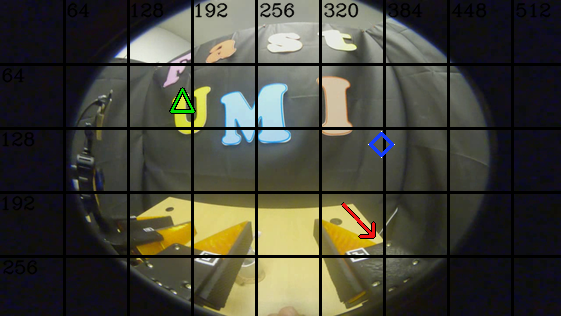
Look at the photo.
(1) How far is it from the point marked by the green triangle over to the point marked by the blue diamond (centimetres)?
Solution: 117.4
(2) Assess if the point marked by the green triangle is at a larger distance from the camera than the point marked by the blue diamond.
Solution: yep
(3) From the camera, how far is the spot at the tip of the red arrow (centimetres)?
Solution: 37.3
